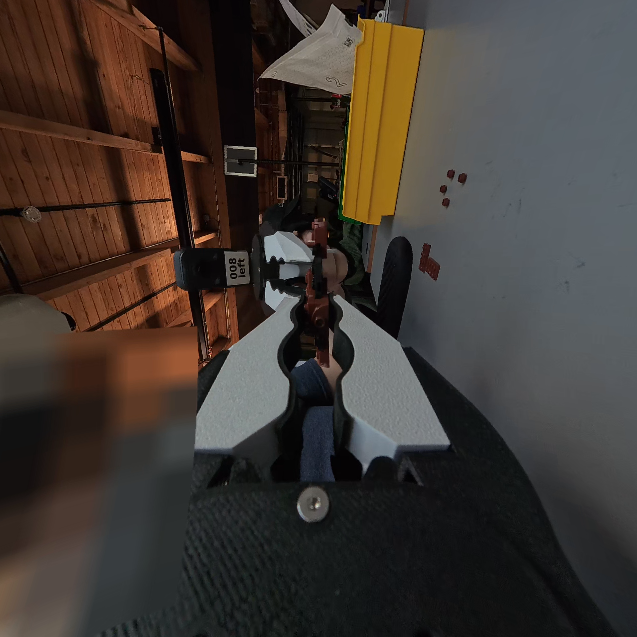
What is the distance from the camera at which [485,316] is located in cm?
18.7

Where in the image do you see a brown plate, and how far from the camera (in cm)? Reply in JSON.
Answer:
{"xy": [429, 265], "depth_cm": 30.0}

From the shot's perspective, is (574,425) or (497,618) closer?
(497,618)

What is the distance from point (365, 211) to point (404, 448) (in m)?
0.519

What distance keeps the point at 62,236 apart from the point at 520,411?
3.606 metres

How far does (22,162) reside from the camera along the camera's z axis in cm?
219.0

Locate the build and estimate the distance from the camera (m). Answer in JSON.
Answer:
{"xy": [318, 310], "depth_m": 0.126}

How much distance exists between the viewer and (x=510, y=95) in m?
0.178

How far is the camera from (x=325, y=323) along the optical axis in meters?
0.130

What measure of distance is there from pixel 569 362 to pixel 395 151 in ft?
1.562

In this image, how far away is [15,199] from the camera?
7.108 feet

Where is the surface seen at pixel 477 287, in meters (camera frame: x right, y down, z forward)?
(0.120, -0.024, 0.201)

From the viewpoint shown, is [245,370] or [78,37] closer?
[245,370]

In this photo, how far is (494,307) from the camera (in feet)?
0.587

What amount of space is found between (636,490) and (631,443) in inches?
0.60

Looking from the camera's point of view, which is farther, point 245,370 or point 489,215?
point 489,215

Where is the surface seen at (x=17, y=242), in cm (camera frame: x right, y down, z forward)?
(-247.8, -62.5, 220.2)

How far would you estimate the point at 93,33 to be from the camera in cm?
269.0

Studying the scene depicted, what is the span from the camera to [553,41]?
0.144 metres
